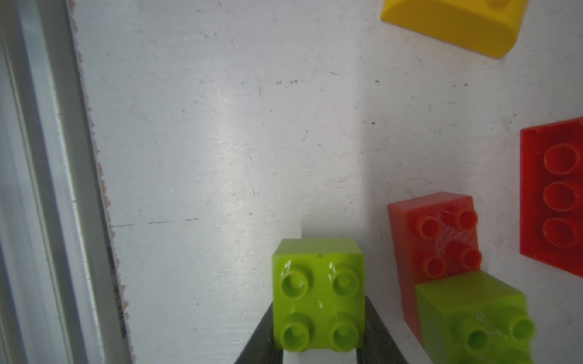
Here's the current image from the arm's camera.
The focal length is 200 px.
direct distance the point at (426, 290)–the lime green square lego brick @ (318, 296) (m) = 0.05
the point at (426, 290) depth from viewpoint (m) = 0.09
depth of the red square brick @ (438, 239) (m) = 0.09
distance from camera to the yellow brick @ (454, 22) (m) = 0.09
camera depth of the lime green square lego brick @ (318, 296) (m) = 0.07
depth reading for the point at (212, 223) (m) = 0.10
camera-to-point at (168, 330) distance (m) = 0.11
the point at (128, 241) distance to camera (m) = 0.10
